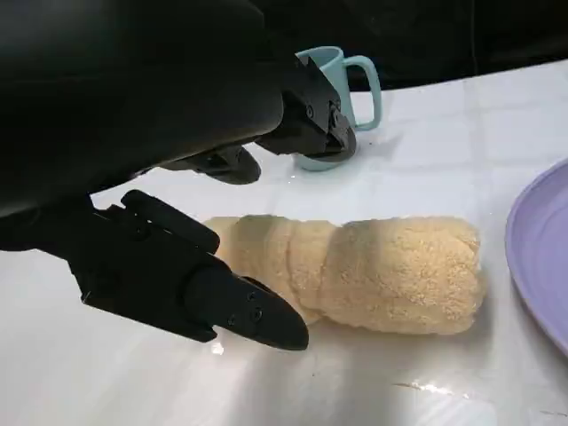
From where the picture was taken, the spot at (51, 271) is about 16 inches away.
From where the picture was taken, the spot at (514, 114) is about 13 inches away.
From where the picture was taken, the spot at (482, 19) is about 27 inches away.
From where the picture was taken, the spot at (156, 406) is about 8 inches away.
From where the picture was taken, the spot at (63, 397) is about 10 inches away.
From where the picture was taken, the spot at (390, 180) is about 12 inches away.
